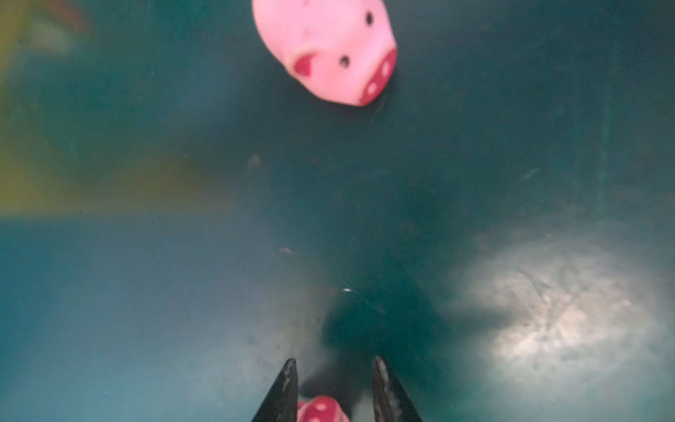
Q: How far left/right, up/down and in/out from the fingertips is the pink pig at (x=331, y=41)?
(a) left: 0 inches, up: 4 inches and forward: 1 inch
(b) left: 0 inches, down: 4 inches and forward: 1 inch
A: a
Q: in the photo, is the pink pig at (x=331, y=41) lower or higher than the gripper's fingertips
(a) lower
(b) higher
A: b
